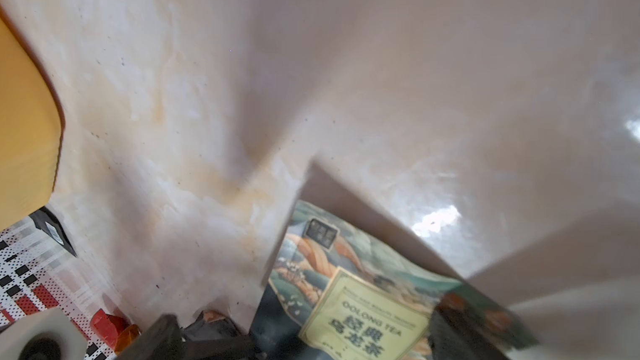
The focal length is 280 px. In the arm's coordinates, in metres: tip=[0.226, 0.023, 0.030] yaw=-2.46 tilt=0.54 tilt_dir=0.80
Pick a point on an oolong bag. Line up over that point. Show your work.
Oolong bag: at (348, 301)
Spot straight below the gripper: (332, 290)
Offset right in the image ≈ 0.007 m
Offset up in the image ≈ -0.002 m
Image right, in the arm's axes = (cos(yaw), sin(yaw)) = (cos(-2.46), sin(-2.46)) = (-0.777, -0.630)
Image up, in the arm's axes = (-sin(yaw), cos(yaw)) = (0.630, -0.777)
Move = offset right × image right + offset up × image up = 0.007 × (-0.777, -0.630) + (-0.002) × (0.630, -0.777) = (-0.007, -0.003) m
Target = tip + move = (0.226, 0.023) + (-0.007, -0.003) = (0.219, 0.020) m
Length of the move = √((-0.007)² + (-0.003)²) = 0.008 m
Lined up already (within 0.02 m)? 0.008 < 0.02, so yes
